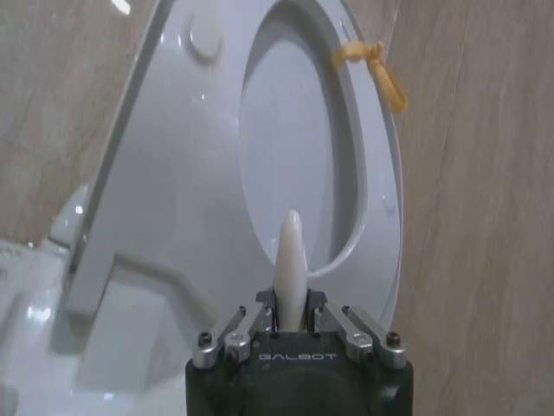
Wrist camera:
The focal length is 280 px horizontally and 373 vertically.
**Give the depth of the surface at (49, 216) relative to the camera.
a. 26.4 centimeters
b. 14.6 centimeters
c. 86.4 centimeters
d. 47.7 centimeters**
d.

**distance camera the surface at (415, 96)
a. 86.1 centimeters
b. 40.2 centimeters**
a.

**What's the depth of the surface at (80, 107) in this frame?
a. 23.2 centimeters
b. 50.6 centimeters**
b.

